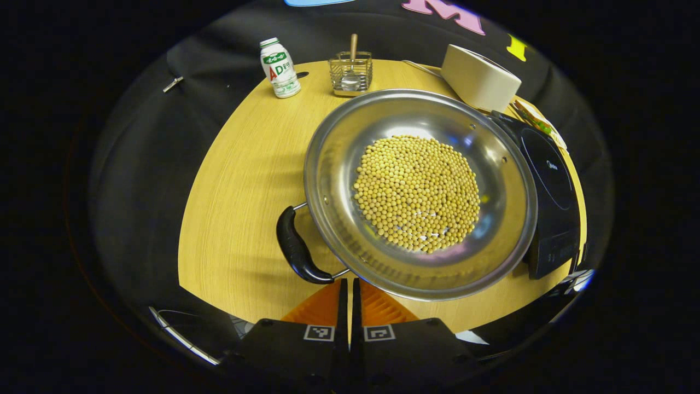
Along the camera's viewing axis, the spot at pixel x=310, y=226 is 20.3 cm out.
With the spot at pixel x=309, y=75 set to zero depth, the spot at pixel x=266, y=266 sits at -17.5 cm.
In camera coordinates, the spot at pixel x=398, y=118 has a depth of 20.7 cm.
